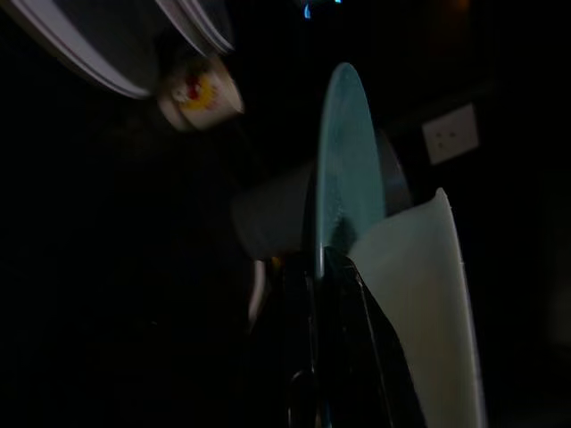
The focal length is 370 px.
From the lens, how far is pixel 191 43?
0.29 metres

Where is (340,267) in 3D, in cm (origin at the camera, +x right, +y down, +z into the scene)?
(1.2, 1.3, 8.7)

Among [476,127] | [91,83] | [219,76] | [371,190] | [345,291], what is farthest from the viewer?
[476,127]

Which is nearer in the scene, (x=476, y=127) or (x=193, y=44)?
(x=193, y=44)

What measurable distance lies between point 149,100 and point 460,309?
0.39 meters

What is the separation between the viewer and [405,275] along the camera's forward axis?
13.5 cm

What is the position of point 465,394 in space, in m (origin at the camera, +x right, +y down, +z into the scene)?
(0.049, 0.050, 0.100)

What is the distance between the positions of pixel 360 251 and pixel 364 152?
0.08 meters

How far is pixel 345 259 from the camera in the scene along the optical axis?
0.299 feet

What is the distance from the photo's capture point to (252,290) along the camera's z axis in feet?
1.60

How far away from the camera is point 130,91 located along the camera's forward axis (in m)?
0.34

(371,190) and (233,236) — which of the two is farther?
(233,236)

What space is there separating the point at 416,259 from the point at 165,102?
0.37m

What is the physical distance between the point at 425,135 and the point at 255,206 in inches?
11.55

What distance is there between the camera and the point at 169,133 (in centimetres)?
41.7

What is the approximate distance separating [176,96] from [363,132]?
0.926 feet

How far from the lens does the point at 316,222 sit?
9.8 centimetres

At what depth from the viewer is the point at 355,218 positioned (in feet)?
0.66

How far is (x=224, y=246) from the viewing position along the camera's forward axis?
0.45 meters

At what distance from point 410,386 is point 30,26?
316mm

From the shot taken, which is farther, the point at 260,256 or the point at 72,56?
the point at 260,256

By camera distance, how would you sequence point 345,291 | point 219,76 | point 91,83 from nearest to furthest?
point 345,291 → point 91,83 → point 219,76

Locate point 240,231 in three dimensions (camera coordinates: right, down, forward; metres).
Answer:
(-0.066, 0.026, 0.506)
